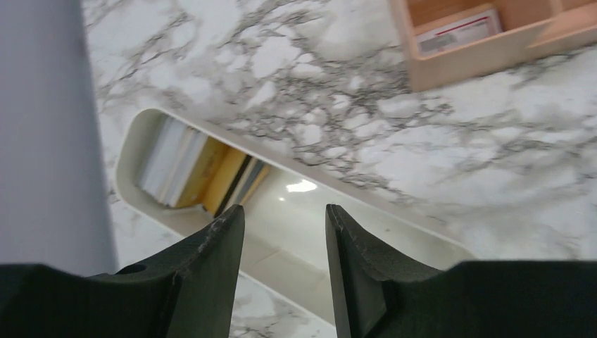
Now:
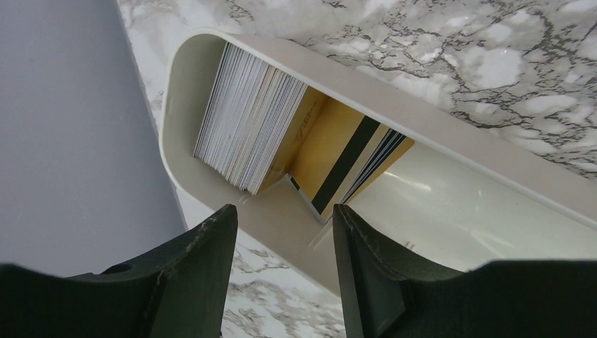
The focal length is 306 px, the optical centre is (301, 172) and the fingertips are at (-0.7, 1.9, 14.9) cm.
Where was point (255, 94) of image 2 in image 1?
[178, 144]
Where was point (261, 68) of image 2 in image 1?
[182, 129]
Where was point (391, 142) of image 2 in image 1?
[255, 172]
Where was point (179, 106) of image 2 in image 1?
[131, 151]
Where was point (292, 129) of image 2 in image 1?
[200, 165]
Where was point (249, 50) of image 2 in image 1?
[178, 118]
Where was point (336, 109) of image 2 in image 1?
[230, 157]
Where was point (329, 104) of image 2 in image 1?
[227, 153]
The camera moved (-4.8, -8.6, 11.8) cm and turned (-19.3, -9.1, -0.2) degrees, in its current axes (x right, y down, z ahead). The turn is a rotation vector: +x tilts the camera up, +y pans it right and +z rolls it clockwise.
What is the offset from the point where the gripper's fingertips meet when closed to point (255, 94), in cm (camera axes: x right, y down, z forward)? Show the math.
Match in image 1: (178, 144)
Lens distortion: small
Without the rotation = (178, 144) rotated by (19.3, 9.1, 0.2) degrees = (224, 36)
Shift in y = 36 - 94 = -58 px
Pixels from centre = 36 - 172 = -136 px
Depth = (focal length · move down - pixels from centre · move ahead) / shift = (306 · (-8.6) - (-136) · 11.8) / (-58) = (-2631.6 - (-1604.8)) / (-58) = -1026.8 / (-58) = 17.7 cm
Right of the camera = (x - centre x) · depth / focal length = (255 - 301) · 17.7 / 306 = -2.7 cm
Down from the camera = (y - centre y) · depth / focal length = (94 - 172) · 17.7 / 306 = -4.5 cm
From the fingertips = (right, down, depth) - fingertips = (-2.7, -4.5, 17.7) - (-0.7, 1.9, 14.9) = (-2.0, -6.4, 2.8) cm
Between the fingers? no
